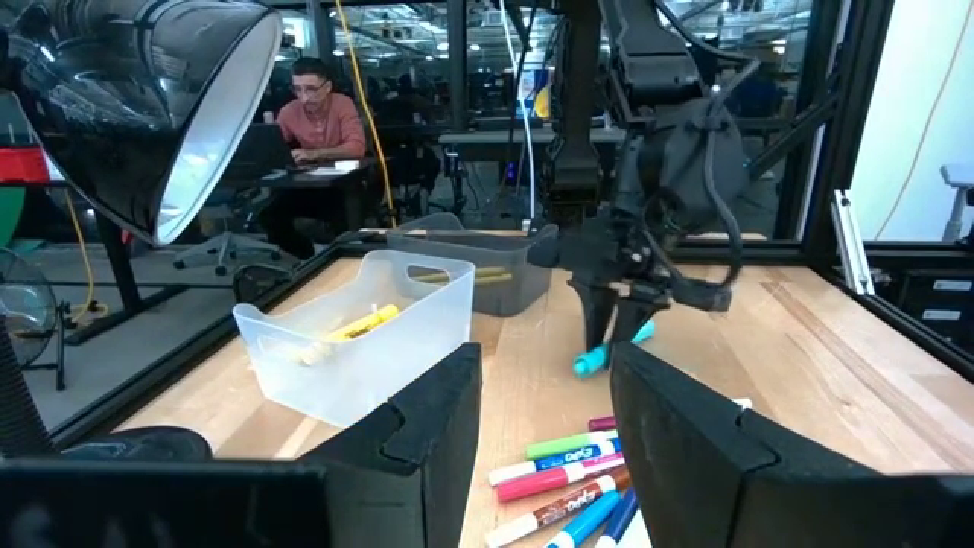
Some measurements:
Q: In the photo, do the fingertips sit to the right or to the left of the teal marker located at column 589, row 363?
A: left
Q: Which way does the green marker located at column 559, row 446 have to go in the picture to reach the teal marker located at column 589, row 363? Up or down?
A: up
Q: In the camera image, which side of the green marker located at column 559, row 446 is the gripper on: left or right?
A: left
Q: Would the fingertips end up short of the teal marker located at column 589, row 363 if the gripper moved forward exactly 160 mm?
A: yep
